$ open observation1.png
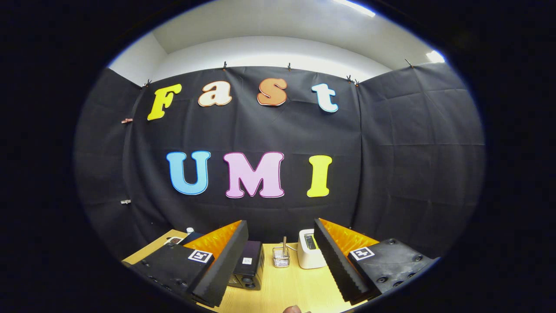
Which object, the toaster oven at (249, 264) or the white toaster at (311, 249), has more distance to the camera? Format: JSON {"value": "white toaster"}
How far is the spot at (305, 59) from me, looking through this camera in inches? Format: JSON {"value_in": 38.1}
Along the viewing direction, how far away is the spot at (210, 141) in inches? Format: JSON {"value_in": 32.7}
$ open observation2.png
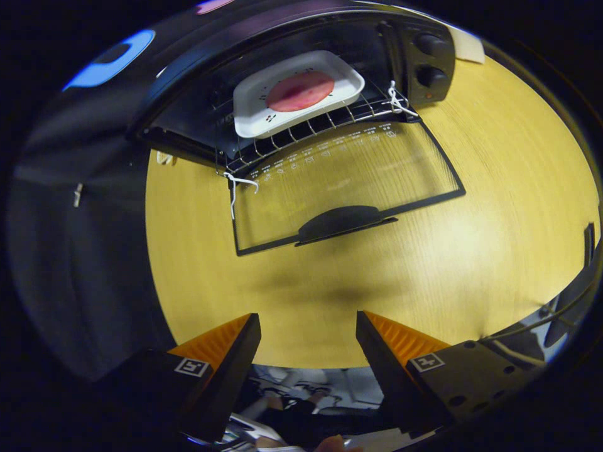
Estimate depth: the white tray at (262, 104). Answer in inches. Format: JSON {"value_in": 8.0}
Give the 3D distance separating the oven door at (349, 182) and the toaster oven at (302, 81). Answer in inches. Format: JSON {"value_in": 6.1}
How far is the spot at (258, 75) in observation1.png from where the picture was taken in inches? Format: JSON {"value_in": 33.4}
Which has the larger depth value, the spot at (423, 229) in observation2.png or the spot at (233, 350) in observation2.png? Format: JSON {"value": "spot at (423, 229) in observation2.png"}
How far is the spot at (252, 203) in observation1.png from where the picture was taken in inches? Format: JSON {"value_in": 34.6}
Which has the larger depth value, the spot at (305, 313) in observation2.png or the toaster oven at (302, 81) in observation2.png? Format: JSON {"value": "spot at (305, 313) in observation2.png"}
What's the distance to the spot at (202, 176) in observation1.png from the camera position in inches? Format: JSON {"value_in": 32.6}
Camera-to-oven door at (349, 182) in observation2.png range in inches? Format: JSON {"value_in": 9.3}
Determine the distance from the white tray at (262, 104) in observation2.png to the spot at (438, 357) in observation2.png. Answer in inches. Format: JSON {"value_in": 11.7}
